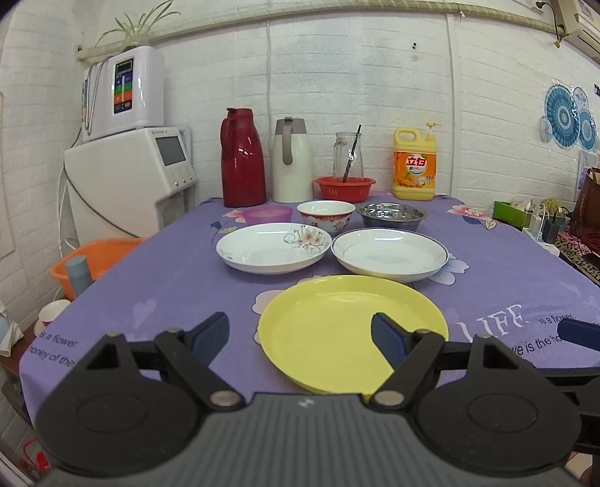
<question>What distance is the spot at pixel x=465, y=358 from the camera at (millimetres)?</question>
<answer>Around 85 mm.</answer>
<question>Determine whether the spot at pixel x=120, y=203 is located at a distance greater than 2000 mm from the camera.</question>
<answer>No.</answer>
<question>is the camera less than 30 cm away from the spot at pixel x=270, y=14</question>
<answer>No.</answer>
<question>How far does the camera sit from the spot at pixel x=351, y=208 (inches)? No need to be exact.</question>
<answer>Around 22 in.</answer>
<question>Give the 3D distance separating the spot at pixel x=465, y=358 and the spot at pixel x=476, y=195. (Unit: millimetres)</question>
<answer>Around 1098 mm.</answer>
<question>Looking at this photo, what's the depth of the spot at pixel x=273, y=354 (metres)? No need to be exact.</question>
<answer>Around 0.23 m.</answer>
